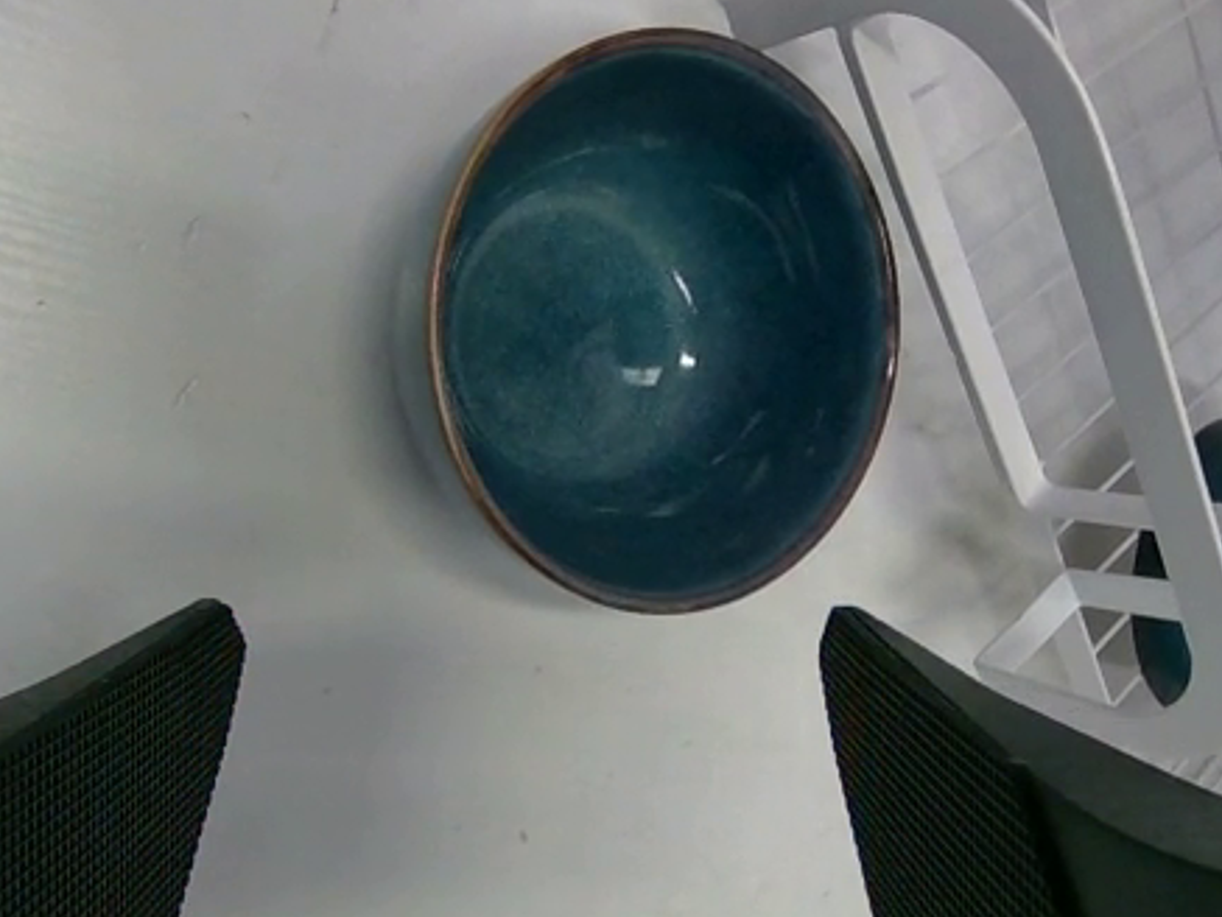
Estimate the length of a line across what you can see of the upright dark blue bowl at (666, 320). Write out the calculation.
Real size ≈ 13.8 cm
Opposite edges: (662, 29), (662, 613)
Apparent size = 613 − 29 = 584 px
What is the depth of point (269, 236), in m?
0.277
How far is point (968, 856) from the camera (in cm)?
9.6
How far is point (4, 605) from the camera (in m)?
0.253
